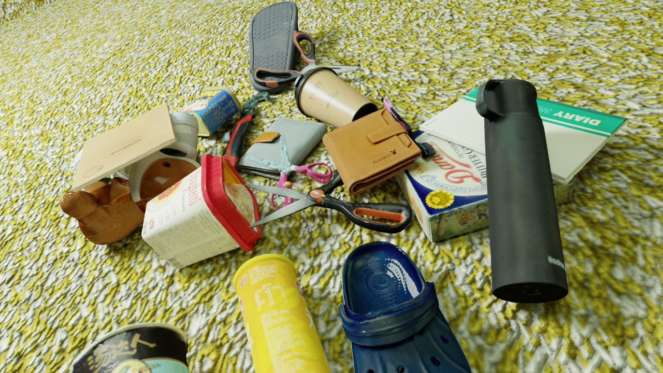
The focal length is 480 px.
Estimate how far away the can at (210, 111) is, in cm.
88.6
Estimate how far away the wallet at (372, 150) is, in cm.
64.8
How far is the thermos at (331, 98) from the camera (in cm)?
79.4
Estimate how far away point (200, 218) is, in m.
0.569
